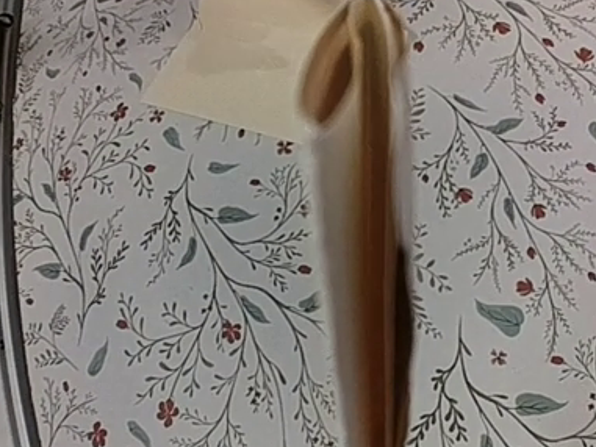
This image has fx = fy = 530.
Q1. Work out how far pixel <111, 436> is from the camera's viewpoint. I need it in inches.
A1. 13.9 inches

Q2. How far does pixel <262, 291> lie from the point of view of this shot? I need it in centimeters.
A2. 36.7 centimeters

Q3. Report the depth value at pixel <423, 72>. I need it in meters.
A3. 0.407 meters

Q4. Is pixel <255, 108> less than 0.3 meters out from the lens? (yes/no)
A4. no

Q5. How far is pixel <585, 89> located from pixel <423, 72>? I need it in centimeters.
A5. 13.2 centimeters

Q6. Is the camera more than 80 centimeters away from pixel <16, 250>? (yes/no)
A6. no

